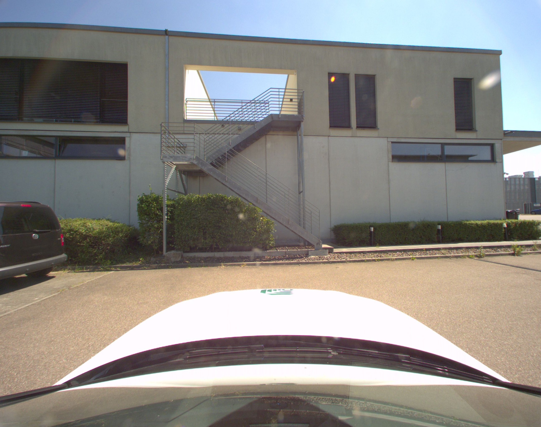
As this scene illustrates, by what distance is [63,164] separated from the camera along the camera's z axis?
328 inches

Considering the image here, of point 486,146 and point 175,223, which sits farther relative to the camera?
point 486,146

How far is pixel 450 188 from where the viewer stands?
9.72 m

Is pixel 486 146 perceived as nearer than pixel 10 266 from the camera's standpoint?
No

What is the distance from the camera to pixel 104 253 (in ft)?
19.3

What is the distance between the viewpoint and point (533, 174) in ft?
183

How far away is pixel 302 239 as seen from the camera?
9.03m

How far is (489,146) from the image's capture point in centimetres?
1024

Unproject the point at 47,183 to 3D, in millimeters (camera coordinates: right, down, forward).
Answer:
(-9218, -1168, 8245)

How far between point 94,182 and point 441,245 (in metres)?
13.9

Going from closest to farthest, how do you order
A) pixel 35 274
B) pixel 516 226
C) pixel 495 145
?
pixel 35 274 → pixel 516 226 → pixel 495 145

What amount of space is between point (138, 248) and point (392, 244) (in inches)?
384

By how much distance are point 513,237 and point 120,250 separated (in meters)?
15.2

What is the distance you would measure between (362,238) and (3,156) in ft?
51.4

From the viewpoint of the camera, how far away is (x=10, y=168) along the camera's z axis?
8137 millimetres

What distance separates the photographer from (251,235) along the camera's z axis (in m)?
6.69

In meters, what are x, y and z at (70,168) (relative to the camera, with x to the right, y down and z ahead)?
(-8.39, -1.79, 8.35)

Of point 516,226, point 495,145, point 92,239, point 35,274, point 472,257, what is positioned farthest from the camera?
point 495,145

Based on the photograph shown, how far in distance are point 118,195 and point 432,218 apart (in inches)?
555

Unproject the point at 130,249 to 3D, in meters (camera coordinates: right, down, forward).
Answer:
(-4.76, 1.20, 6.69)

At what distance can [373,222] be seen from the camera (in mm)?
9013

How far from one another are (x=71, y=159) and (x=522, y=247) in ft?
57.9

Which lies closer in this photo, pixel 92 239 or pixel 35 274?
pixel 35 274
